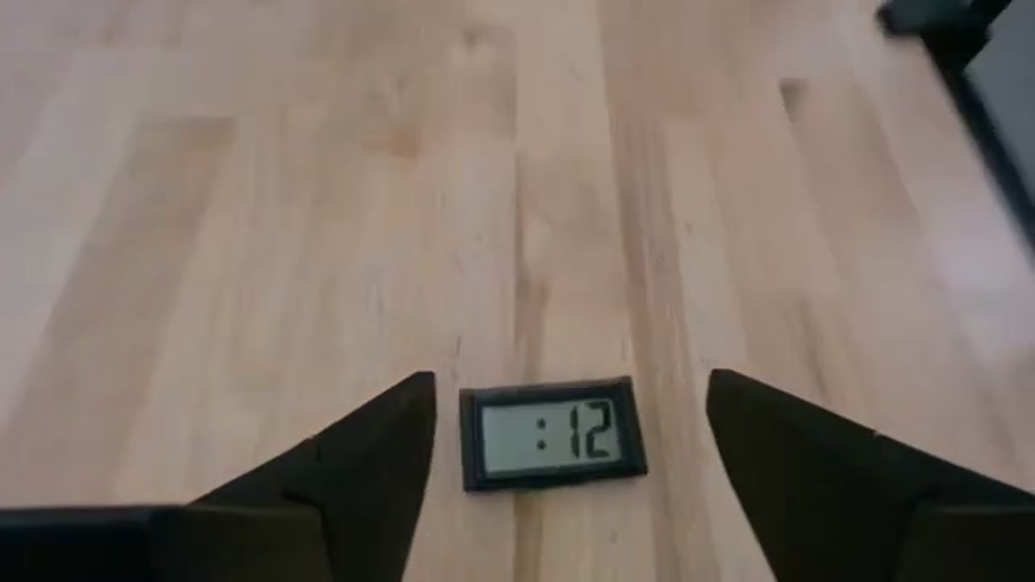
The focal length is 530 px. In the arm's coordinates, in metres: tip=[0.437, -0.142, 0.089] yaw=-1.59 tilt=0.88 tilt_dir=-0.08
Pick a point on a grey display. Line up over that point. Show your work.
Grey display: at (552, 435)
Going straight down, the gripper lands at: (536, 472)
Error right in the picture ≈ 0.006 m
Error up in the picture ≈ 0.013 m
Picture right, in the arm's axes = (cos(yaw), sin(yaw)) = (cos(-1.59), sin(-1.59)) = (-0.019, -1.000)
Picture up, in the arm's axes = (-sin(yaw), cos(yaw)) = (1.000, -0.019)
Move = error right · picture right + error up · picture up = 0.006 · (-0.019, -1.000) + 0.013 · (1.000, -0.019) = (0.013, -0.006) m
New position = tip + move = (0.437, -0.142) + (0.013, -0.006) = (0.450, -0.148) m
Distance to move = √(0.013² + (-0.006)²) = 0.014 m
Already lined up (within 0.02 m)? 0.014 < 0.02, so yes
